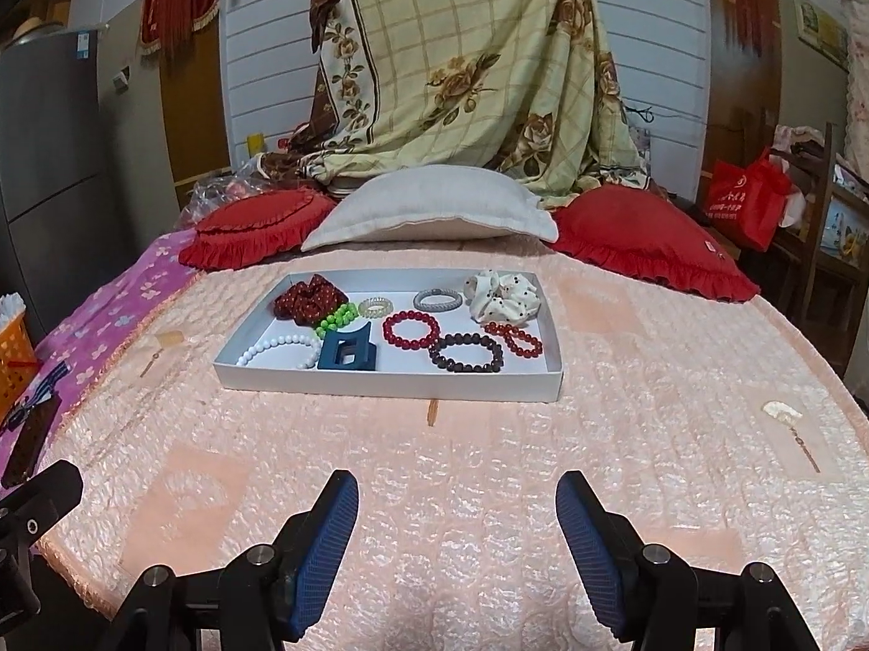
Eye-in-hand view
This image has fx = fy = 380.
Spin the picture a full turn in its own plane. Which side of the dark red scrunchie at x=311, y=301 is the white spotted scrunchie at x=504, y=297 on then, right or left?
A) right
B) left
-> A
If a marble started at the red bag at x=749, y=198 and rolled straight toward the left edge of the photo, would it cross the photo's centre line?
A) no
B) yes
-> B
